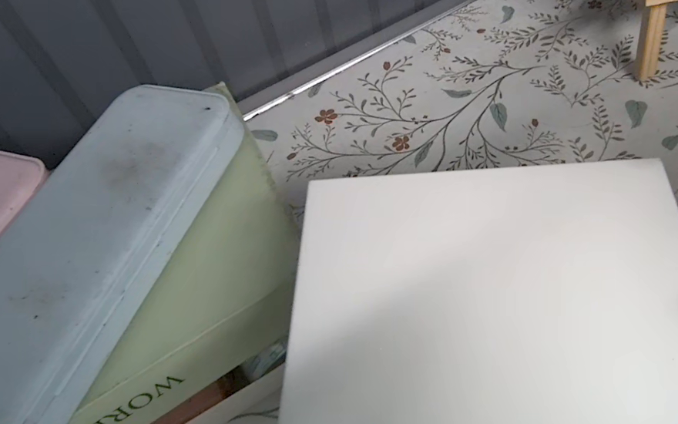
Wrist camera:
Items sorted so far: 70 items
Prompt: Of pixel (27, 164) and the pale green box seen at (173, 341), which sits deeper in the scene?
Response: Pixel (27, 164)

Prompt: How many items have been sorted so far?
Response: 70 items

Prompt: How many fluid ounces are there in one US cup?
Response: There are 8 fluid ounces in one US cup.

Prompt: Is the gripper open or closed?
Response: I can't tell, because no gripper fingers are clearly visible in the photo.

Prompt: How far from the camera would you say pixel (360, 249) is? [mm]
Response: 225 millimetres

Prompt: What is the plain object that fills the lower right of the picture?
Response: A smooth white box-like object

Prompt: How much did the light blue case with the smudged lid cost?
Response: Can't tell from the photo

